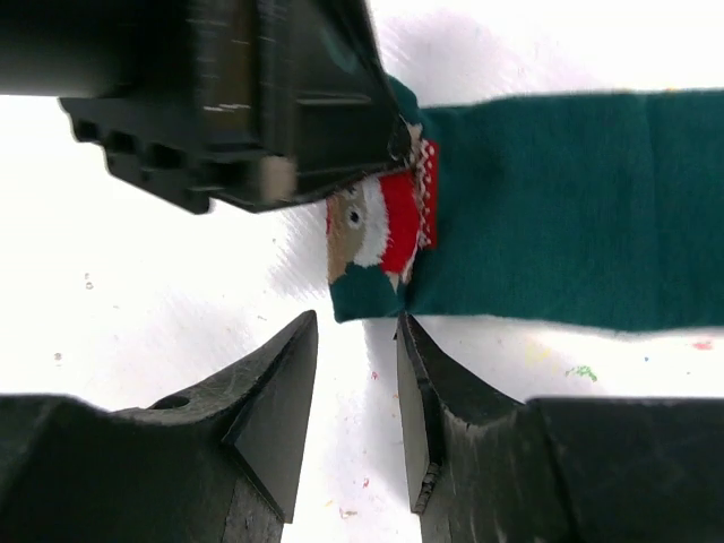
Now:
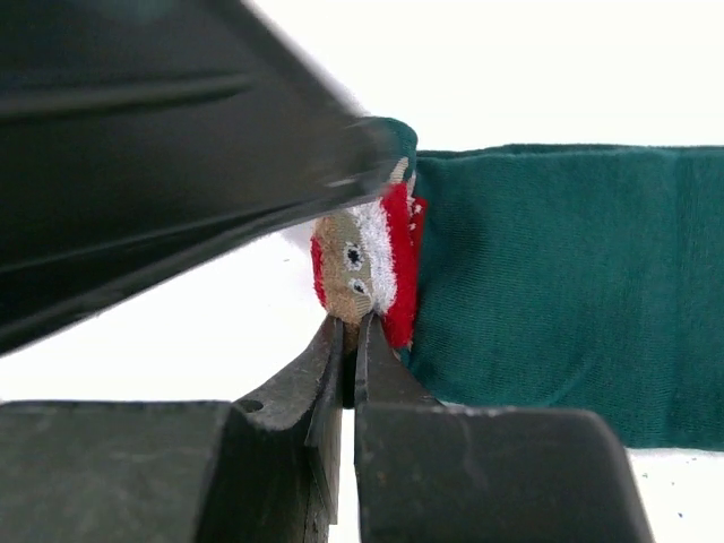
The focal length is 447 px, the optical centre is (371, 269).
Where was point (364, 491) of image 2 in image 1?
on the gripper
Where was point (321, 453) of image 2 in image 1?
on the gripper
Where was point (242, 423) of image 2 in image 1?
on the gripper
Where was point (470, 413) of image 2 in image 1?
on the gripper
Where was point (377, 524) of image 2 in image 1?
on the gripper
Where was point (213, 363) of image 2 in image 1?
[222, 302]
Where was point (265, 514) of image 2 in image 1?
on the gripper
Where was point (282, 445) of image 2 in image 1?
on the gripper
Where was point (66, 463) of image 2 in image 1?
on the gripper
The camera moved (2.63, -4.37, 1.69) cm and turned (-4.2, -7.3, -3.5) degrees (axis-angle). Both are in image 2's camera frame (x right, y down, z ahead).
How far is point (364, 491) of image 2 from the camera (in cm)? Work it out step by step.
Match in image 1: it moves with the camera, so can't triangulate
Depth ≈ 3.0 cm
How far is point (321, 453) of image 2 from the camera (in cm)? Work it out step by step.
Match in image 1: it moves with the camera, so can't triangulate
Depth ≈ 6.7 cm
